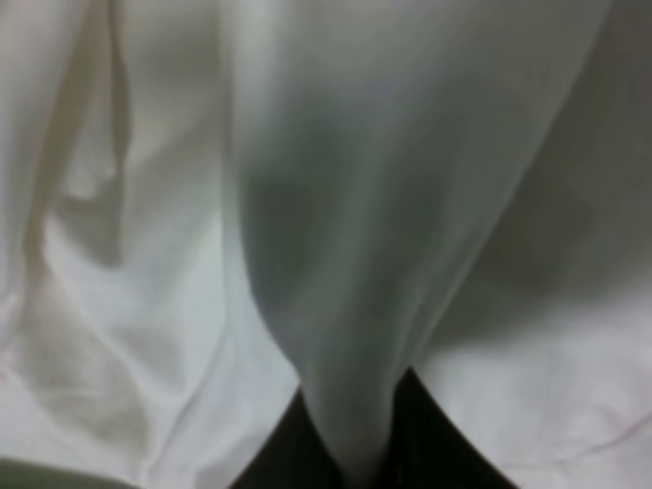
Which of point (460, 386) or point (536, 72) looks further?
point (460, 386)

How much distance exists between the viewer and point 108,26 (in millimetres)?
117

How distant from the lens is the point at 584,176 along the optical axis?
0.118m

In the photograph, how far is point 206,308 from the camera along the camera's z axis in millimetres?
147

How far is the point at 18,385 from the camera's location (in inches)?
6.57

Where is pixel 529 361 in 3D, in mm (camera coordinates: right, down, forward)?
(45, 27, 139)

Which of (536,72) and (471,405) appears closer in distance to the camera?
(536,72)

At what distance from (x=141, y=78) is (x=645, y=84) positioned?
0.302ft

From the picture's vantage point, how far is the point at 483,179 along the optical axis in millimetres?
120

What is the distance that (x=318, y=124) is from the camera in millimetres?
117

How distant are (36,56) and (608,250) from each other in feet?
0.384

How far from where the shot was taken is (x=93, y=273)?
0.479 ft

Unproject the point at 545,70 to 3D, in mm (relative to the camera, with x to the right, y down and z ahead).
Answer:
(38, -30, 109)

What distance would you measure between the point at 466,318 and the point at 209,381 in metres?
0.067

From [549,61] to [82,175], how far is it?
0.096 meters

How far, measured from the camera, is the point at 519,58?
0.356 ft

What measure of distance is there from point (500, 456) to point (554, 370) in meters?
0.027

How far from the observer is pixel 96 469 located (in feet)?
0.595

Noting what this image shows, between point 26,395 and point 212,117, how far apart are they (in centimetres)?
10.0

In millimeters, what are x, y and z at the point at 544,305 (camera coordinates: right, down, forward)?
(46, 14, 132)

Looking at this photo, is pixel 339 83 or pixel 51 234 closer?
pixel 339 83
